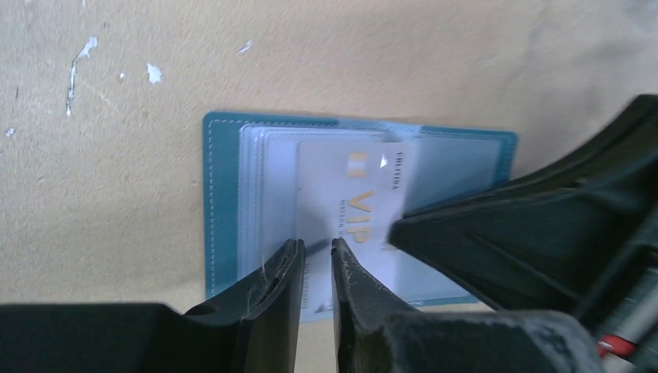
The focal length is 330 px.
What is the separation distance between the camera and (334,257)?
12.1cm

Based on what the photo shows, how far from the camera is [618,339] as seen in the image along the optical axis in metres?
0.115

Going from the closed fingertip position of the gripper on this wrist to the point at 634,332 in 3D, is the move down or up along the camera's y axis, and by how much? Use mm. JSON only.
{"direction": "down", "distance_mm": 24}

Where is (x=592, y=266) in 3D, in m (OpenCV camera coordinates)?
(0.100, 0.030, 0.128)

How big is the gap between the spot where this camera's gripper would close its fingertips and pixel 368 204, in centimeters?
3.1

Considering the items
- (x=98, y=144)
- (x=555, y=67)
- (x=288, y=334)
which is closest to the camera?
(x=288, y=334)

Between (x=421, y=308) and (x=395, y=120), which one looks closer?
(x=395, y=120)

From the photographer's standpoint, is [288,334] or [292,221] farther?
[292,221]

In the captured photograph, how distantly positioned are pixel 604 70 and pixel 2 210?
0.309 meters

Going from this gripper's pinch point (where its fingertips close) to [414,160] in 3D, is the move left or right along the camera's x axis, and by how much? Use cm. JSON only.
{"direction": "right", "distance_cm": 4.7}

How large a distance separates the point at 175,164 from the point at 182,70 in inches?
1.49

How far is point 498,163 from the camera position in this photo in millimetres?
189

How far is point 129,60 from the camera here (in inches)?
4.87

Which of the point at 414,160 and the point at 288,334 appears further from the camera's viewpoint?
the point at 414,160

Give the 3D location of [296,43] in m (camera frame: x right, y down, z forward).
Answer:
(-0.016, -0.062, 0.141)

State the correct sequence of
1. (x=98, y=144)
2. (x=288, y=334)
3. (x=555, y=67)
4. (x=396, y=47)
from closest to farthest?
(x=288, y=334), (x=98, y=144), (x=396, y=47), (x=555, y=67)

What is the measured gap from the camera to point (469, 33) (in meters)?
0.165

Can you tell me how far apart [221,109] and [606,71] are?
225 mm

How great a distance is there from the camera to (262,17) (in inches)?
5.28

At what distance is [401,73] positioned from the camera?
16.0cm

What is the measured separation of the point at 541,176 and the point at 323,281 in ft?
0.361

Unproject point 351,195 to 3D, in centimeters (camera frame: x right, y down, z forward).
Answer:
(0.8, 0.3, 15.2)

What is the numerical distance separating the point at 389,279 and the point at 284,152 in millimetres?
92

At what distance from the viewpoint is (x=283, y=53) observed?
14.0 centimetres

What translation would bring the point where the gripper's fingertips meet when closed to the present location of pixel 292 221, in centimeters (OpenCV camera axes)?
(-1.1, -1.1, 0.1)

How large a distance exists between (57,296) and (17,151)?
0.061 meters

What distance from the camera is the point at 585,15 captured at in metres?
0.184
